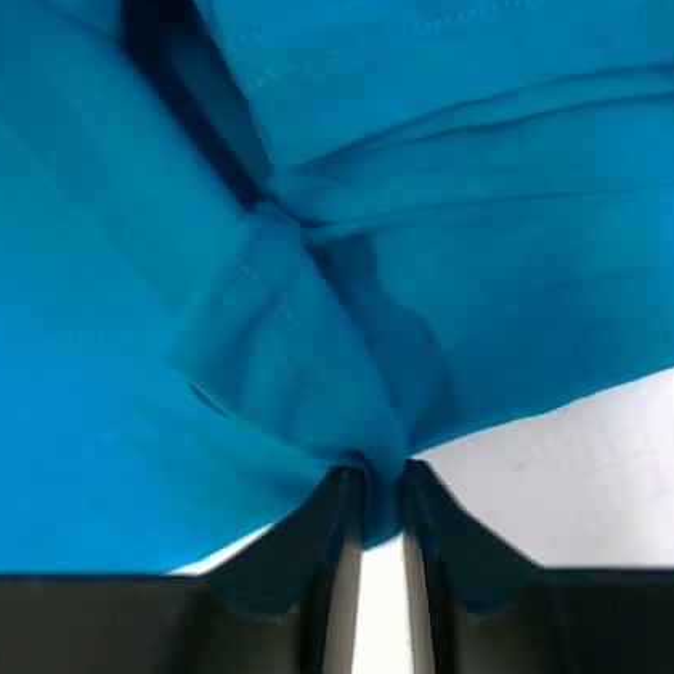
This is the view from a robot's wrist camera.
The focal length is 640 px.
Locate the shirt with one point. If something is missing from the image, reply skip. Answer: (71,286)
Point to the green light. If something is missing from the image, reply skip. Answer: skip
